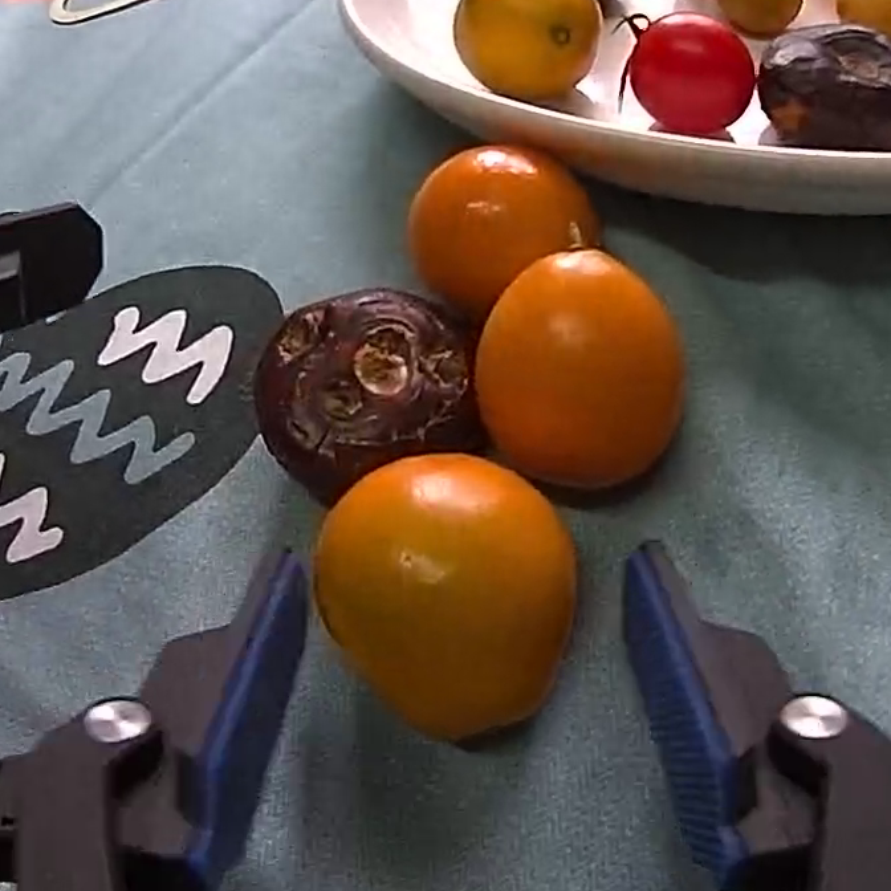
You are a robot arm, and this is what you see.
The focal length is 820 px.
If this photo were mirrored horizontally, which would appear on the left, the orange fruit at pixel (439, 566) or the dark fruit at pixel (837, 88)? The dark fruit
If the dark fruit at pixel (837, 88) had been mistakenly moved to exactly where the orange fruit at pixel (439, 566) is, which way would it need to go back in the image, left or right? Right
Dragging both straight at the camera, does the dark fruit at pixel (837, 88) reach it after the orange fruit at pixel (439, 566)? Yes
